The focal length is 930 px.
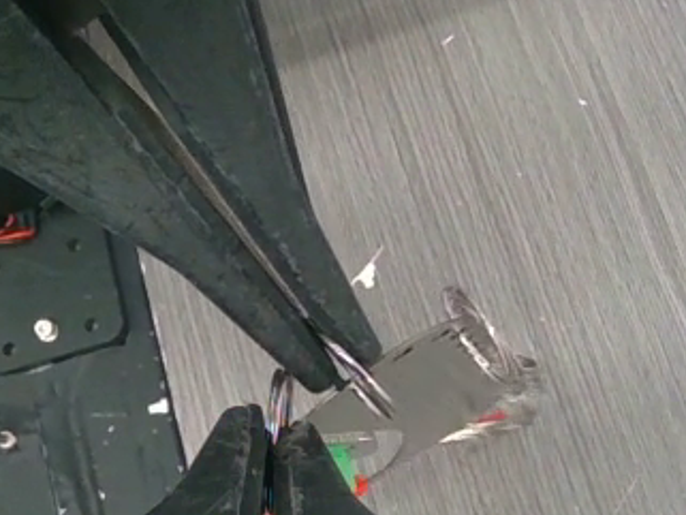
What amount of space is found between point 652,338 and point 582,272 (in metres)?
0.041

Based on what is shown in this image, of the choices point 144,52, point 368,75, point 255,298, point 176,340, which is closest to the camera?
point 144,52

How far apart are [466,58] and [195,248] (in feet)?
1.107

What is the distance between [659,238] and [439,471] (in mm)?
141

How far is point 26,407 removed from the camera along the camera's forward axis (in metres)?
0.409

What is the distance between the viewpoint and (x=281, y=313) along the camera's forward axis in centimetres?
14.3

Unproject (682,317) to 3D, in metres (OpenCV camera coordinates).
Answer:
(0.145, 0.026, 0.404)

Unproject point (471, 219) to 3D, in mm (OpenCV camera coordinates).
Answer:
(57, -17, 424)

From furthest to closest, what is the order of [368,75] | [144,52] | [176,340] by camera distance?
[368,75], [176,340], [144,52]

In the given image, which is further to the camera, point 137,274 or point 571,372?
point 137,274

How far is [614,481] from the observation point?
386 mm

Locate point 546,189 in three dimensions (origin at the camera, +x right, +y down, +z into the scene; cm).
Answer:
(9.1, -3.0, 42.5)

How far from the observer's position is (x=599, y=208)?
421 mm

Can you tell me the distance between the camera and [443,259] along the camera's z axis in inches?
16.50

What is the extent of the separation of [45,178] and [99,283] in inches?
12.26

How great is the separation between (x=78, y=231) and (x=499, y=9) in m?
0.225

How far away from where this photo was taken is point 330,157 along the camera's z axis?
17.21 inches

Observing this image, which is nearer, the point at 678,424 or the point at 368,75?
the point at 678,424

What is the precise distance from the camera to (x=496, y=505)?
38.6 cm

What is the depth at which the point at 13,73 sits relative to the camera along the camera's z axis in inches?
4.20

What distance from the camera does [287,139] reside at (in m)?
0.131

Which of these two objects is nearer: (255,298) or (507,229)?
(255,298)

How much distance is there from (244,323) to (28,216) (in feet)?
1.017
